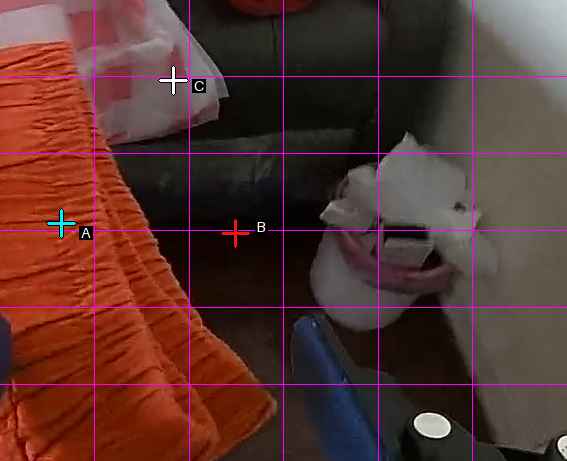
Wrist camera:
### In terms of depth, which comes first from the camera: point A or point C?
point A

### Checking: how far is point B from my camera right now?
~1.015 m

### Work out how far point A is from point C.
~0.497 m

